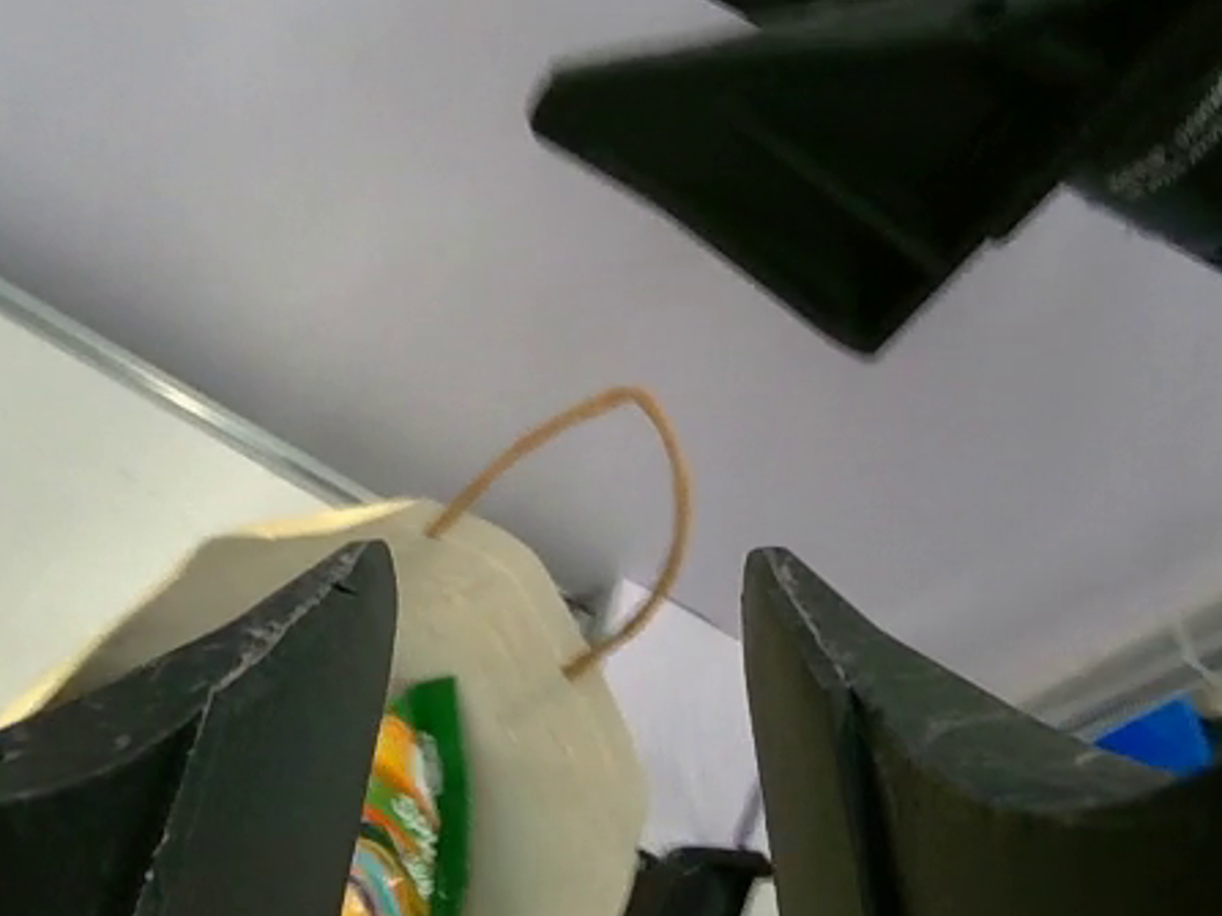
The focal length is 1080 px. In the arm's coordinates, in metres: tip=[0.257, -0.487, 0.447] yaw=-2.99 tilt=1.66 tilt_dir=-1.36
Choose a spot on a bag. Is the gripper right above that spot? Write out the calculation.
Bag: at (515, 739)
Spot straight below the gripper: below the image
Offset right in the image ≈ 0.105 m
Offset up in the image ≈ 0.105 m
Image right, in the arm's axes = (cos(yaw), sin(yaw)) = (cos(-2.99), sin(-2.99)) = (-0.989, -0.151)
Image up, in the arm's axes = (-sin(yaw), cos(yaw)) = (0.151, -0.989)
Move = offset right × image right + offset up × image up = 0.105 × (-0.989, -0.151) + 0.105 × (0.151, -0.989) = (-0.088, -0.120) m
New position = tip + move = (0.257, -0.487) + (-0.088, -0.120) = (0.169, -0.607) m
Length of the move = √((-0.088)² + (-0.120)²) = 0.149 m
Lined up (within 0.02 m)? 0.149 ≥ 0.02, so no
